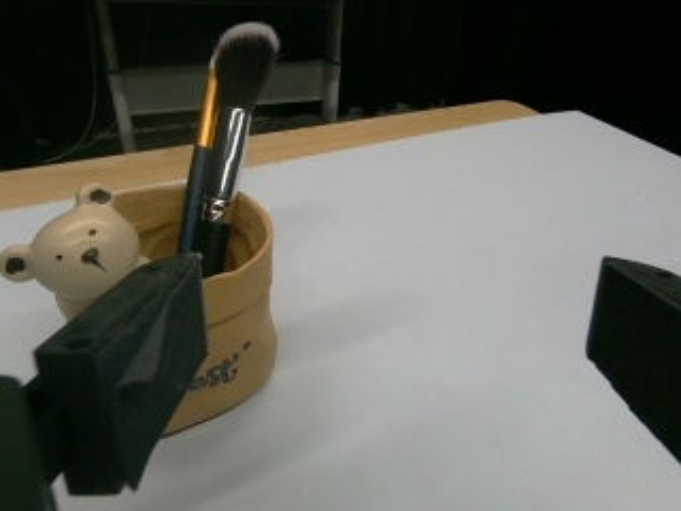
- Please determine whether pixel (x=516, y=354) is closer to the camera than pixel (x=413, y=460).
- no
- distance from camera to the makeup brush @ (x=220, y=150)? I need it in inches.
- roughly 7.3 inches
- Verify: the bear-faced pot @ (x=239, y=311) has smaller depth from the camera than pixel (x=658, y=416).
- no
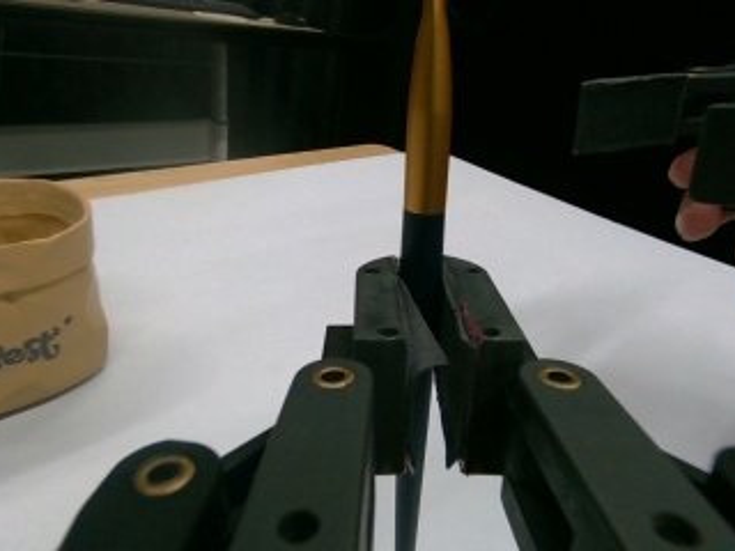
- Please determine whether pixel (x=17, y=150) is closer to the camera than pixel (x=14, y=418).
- no
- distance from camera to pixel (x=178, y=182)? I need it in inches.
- roughly 18.7 inches
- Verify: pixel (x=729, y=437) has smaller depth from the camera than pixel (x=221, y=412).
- no
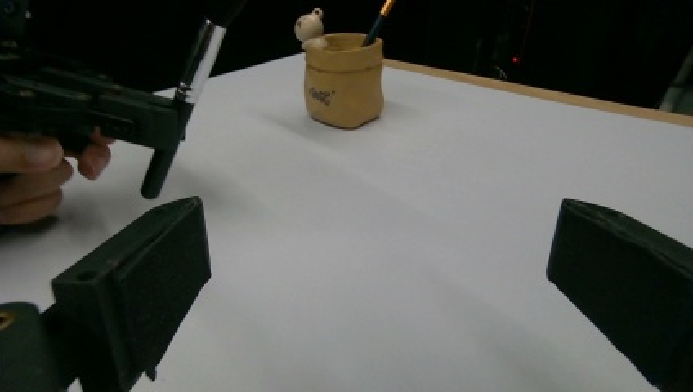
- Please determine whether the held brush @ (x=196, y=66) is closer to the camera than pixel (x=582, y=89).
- yes
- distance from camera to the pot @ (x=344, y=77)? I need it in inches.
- roughly 12.9 inches
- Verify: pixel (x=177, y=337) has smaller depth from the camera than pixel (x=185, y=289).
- no
